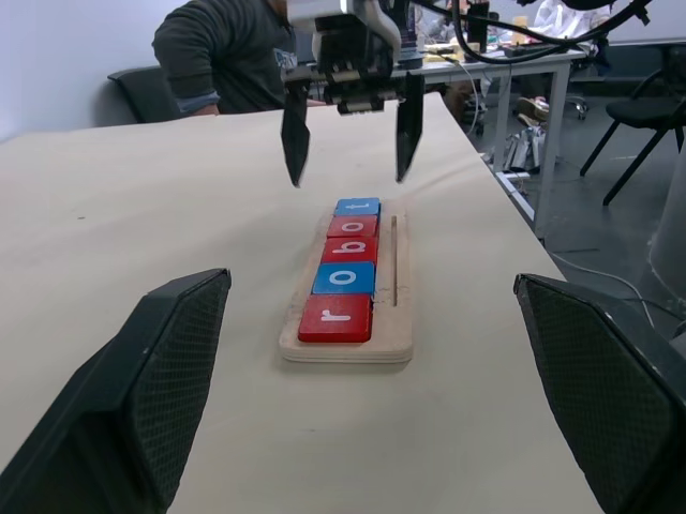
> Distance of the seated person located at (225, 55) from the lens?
The z-distance from the camera to the seated person located at (225, 55) is 103.1 centimeters.
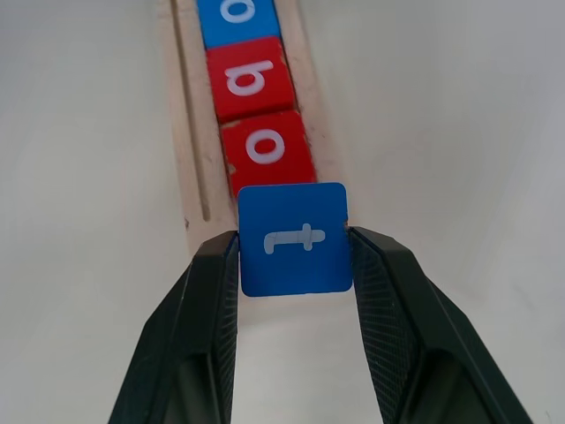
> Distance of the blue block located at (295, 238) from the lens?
The z-distance from the camera to the blue block located at (295, 238) is 9.8 centimeters.
